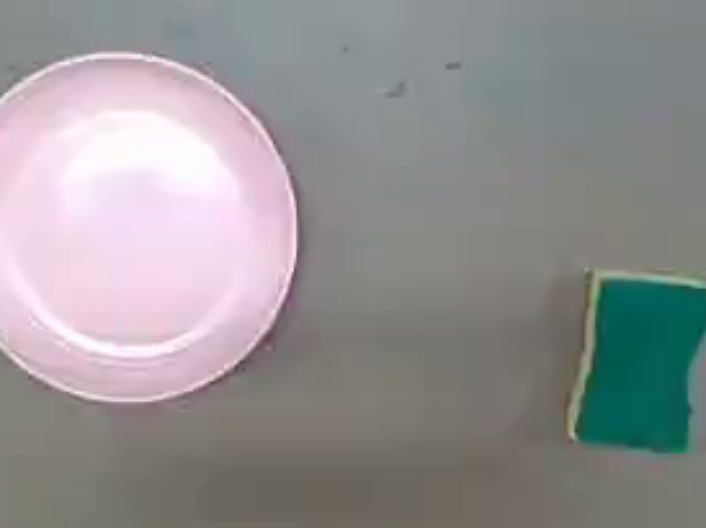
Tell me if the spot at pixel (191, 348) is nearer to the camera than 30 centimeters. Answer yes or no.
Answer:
No.
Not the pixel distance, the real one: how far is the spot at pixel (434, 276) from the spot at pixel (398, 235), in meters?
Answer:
Around 0.033 meters.
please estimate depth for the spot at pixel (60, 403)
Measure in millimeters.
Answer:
Around 599 millimeters.
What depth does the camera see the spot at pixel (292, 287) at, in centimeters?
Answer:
Around 59.9 centimeters.
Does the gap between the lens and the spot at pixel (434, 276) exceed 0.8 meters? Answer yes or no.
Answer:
No.
